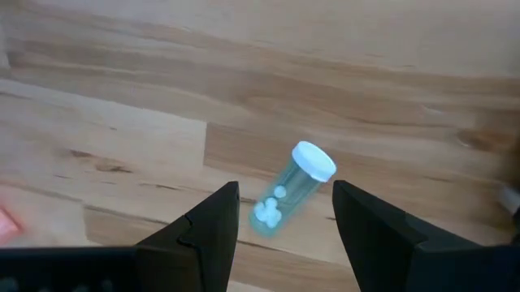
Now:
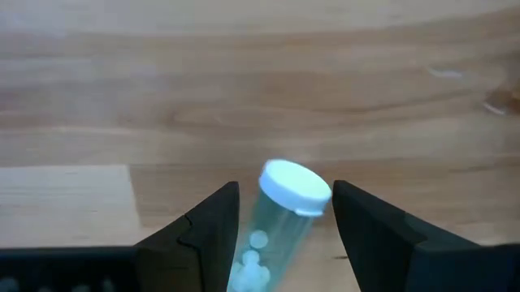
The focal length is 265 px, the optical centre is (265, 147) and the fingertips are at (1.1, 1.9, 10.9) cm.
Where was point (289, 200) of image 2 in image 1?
[308, 168]
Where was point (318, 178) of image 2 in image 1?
[329, 159]
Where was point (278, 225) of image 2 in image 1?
[295, 184]
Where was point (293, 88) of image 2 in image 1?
[329, 97]
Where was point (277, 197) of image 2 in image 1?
[301, 164]
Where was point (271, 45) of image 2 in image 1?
[323, 67]
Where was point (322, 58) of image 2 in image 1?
[353, 83]
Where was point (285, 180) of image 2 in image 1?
[308, 156]
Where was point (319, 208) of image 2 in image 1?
[326, 179]
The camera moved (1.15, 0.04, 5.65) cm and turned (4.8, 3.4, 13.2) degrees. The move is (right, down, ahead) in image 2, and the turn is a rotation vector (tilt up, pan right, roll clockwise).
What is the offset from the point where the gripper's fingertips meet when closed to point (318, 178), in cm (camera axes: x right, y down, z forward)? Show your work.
Match in image 1: (329, 159)
Lens distortion: small
Corrected for the turn = (329, 159) rotated by (-4.8, -3.4, -13.2) degrees = (317, 168)
Parallax in y = 168 - 178 = -10 px
Pixels from centre = 168 - 147 = 21 px
Depth = (focal length * move down - pixels from centre * move ahead) / parallax = (265 * 0.04 - 21 * 5.65) / (-10) = (10.6 - 118.65) / (-10) = -108.05 / (-10) = 10.8 cm
Right of the camera = (x - centre x) * depth / focal length = (318 - 265) * 10.8 / 265 = 2.2 cm
Down from the camera = (y - centre y) * depth / focal length = (178 - 147) * 10.8 / 265 = 1.3 cm
From the fingertips = (right, down, depth) - fingertips = (2.2, 1.3, 10.8) - (1.1, 1.9, 10.9) = (1.1, -0.6, -0.1) cm
Is that point where the fingertips would close? yes
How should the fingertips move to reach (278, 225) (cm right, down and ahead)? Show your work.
Match in image 1: (295, 184)
Lens distortion: small
Corrected for the turn = (295, 184) rotated by (-4.8, -3.4, -13.2) degrees = (290, 200)
Parallax in y = 200 - 225 = -25 px
Pixels from centre = 200 - 147 = 53 px
Depth = (focal length * move down - pixels from centre * move ahead) / parallax = (265 * 0.04 - 53 * 5.65) / (-25) = (10.6 - 299.45) / (-25) = -288.85 / (-25) = 11.6 cm
Right of the camera = (x - centre x) * depth / focal length = (278 - 265) * 11.6 / 265 = 0.6 cm
Down from the camera = (y - centre y) * depth / focal length = (225 - 147) * 11.6 / 265 = 3.4 cm
From the fingertips = (right, down, depth) - fingertips = (0.6, 3.4, 11.6) - (1.1, 1.9, 10.9) = (-0.5, 1.5, 0.7) cm
Is that point where the fingertips would close? maybe
